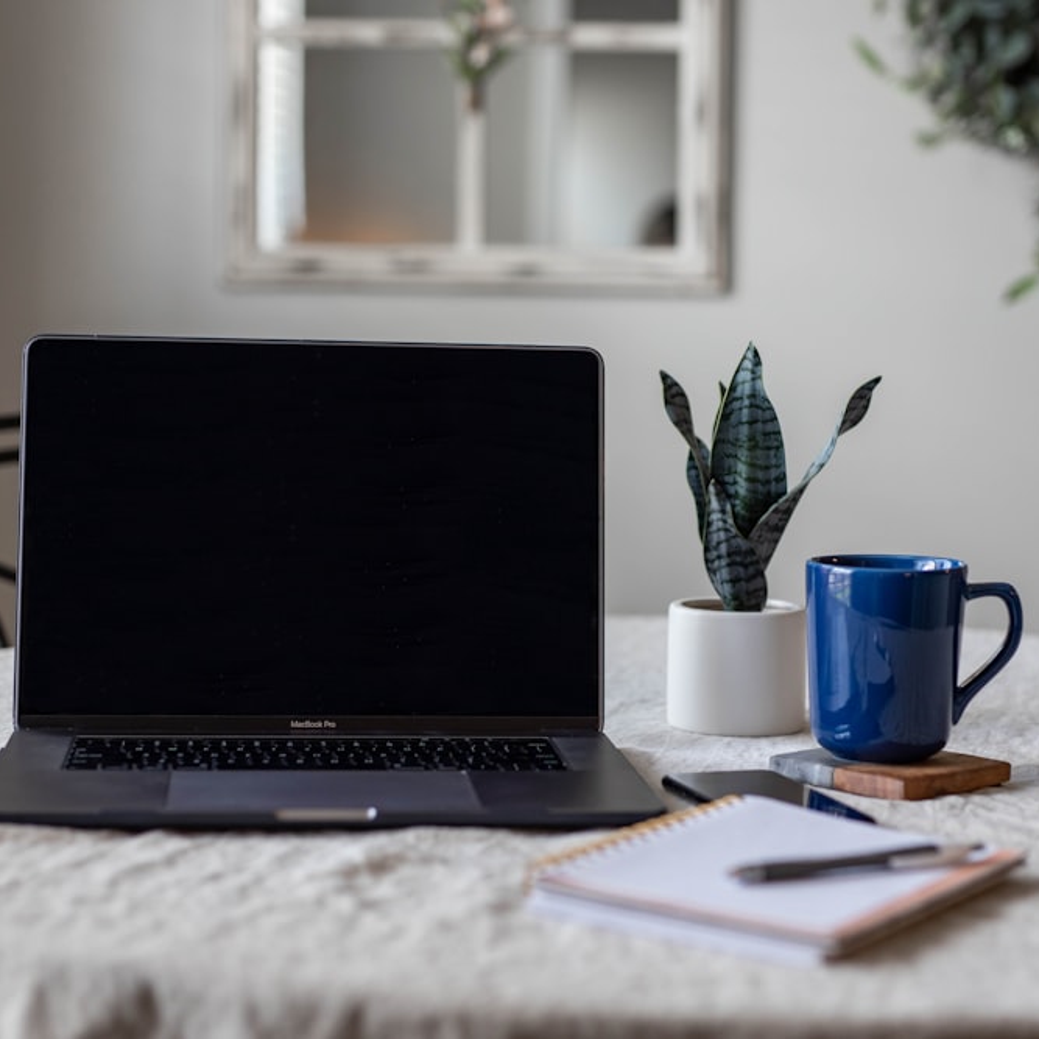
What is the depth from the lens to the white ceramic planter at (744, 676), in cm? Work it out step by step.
Edges: (665, 667), (805, 667)
True span across the line of sight ~ 9.7 cm
Span in pixels = 805 - 665 = 140 px
Focal length ~ 1510 px
Distance = focal length * true span / span in pixels = 1510 * 9.7 / 140 = 104.6 cm
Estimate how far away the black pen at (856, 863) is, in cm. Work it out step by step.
Edges: (731, 876), (982, 850)
True span across the line of sight ~ 11.2 cm
Span in pixels = sqrt((982 - 731)**2 + (876 - 850)**2) = 252 px
Distance = focal length * true span / span in pixels = 1510 * 11.2 / 252 = 67.1 cm
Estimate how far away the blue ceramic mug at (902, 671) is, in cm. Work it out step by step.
Edges: (807, 640), (1021, 640)
True span across the line of sight ~ 12.9 cm
Span in pixels = 1021 - 807 = 214 px
Distance = focal length * true span / span in pixels = 1510 * 12.9 / 214 = 91.0 cm
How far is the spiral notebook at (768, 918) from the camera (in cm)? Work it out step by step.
Edges: (532, 902), (1022, 855)
True span across the line of sight ~ 21.3 cm
Span in pixels = sqrt((1022 - 532)**2 + (902 - 855)**2) = 492 px
Distance = focal length * true span / span in pixels = 1510 * 21.3 / 492 = 65.4 cm
